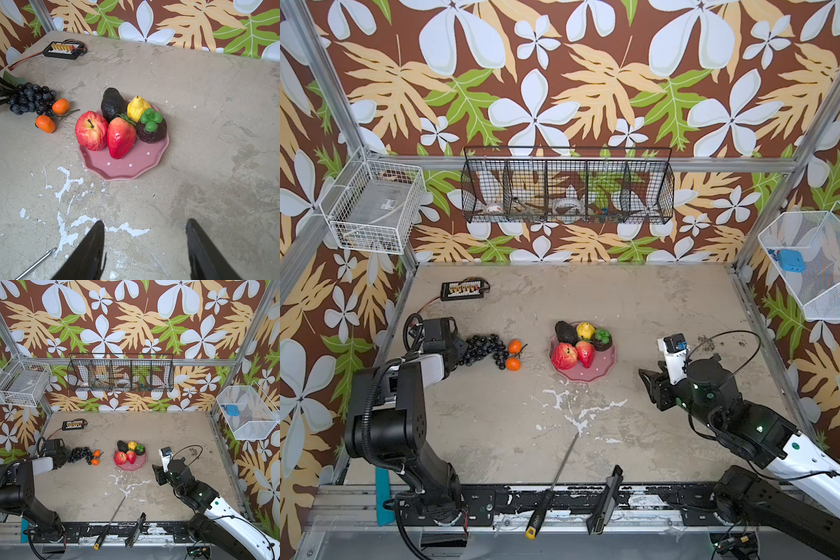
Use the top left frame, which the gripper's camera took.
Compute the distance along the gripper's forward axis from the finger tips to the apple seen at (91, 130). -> Roughly 21 cm ahead of the tips.
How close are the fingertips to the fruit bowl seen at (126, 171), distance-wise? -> Close to 22 cm.
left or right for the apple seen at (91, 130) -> Left!
